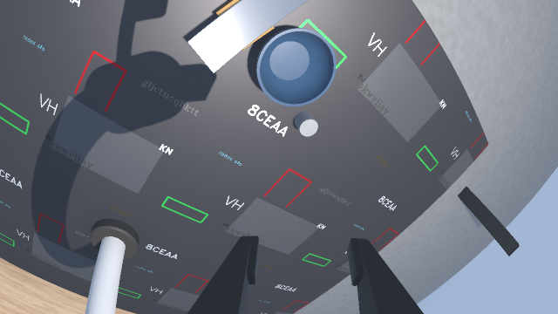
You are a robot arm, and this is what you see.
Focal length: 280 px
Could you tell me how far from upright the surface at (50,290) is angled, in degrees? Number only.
0
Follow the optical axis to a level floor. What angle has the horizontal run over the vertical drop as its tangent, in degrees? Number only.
36
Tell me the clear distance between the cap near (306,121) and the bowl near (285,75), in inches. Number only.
1.2
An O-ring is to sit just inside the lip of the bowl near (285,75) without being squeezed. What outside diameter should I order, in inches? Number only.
3.3
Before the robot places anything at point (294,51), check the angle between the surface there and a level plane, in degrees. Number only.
0
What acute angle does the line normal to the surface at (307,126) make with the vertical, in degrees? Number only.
1
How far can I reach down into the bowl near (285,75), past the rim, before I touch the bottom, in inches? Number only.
1.4
